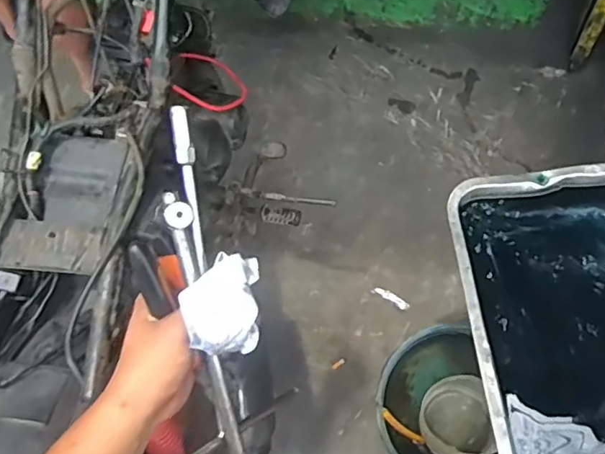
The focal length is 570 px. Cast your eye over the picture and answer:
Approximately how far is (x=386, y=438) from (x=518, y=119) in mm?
968

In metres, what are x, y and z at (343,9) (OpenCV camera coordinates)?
(0.132, -0.672, 1.722)

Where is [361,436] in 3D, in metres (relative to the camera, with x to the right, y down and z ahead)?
(0.153, 0.511, 1.409)

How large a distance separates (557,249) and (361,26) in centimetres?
130.5

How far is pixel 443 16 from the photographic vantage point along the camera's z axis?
1662 millimetres

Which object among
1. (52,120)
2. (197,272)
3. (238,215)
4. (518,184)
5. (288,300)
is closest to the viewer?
(197,272)

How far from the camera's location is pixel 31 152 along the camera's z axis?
33.98 inches

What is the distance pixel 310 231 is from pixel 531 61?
2.749 ft

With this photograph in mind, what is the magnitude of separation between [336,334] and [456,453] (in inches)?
17.23

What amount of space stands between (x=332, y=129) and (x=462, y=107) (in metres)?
0.385

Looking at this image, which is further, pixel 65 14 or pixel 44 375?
pixel 65 14

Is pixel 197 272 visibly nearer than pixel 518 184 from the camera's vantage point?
Yes

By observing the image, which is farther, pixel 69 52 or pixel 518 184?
pixel 69 52

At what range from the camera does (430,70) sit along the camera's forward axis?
5.359 ft

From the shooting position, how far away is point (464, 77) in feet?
5.277

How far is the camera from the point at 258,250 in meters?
1.538

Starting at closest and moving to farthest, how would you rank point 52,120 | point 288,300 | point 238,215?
point 52,120 < point 238,215 < point 288,300

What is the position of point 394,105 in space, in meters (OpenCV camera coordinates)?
(0.272, -0.356, 1.617)

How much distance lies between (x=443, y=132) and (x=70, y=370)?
3.672 feet

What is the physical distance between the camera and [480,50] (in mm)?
1625

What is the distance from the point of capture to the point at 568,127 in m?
1.601

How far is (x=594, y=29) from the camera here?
146.7cm

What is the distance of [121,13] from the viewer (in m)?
0.982
